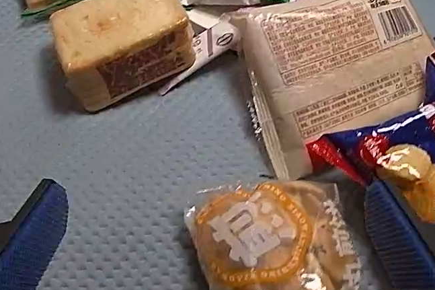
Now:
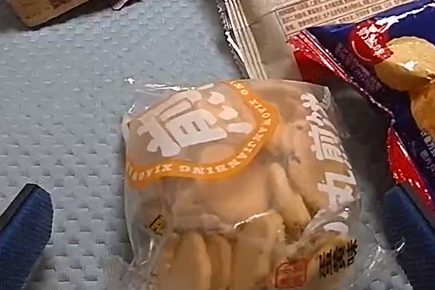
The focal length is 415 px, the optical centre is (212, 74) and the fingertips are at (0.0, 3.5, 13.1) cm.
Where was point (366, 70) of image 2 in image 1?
[369, 171]
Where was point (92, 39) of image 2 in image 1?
[145, 125]
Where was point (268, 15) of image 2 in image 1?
[288, 115]
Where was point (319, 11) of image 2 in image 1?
[327, 111]
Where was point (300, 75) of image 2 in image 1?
[312, 165]
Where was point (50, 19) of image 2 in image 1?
[107, 105]
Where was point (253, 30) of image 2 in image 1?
[275, 124]
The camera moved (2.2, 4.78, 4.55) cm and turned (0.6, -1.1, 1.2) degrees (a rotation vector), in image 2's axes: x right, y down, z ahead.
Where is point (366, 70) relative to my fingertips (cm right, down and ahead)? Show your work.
Match in image 1: (369, 171)
Lens distortion: too large to triangulate
Depth: about 13.8 cm
Right of the camera: about 5.4 cm
Down from the camera: about -0.1 cm
Offset = (right, down, depth) - fingertips = (5.4, -0.1, 13.8) - (0.0, 3.5, 13.1) = (5.4, -3.6, 0.7) cm
Between the fingers? no
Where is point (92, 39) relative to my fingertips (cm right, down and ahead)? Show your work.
Match in image 1: (145, 125)
Lens distortion: small
With the camera's turn undone = (145, 125) rotated by (-0.6, 1.1, -1.2) degrees = (154, 131)
Disparity in y = 131 - 39 = 92 px
Pixels from centre = 131 - 74 = 57 px
Depth = (focal length * move down - pixels from centre * move ahead) / disparity = (415 * 4.78 - 57 * 4.55) / 92 = (1983.7 - 259.35) / 92 = 1724.35 / 92 = 18.7 cm
Right of the camera: about -5.6 cm
Down from the camera: about -1.6 cm
Offset = (right, down, depth) - fingertips = (-5.6, -1.6, 18.7) - (0.0, 3.5, 13.1) = (-5.6, -5.1, 5.6) cm
Between the fingers? no
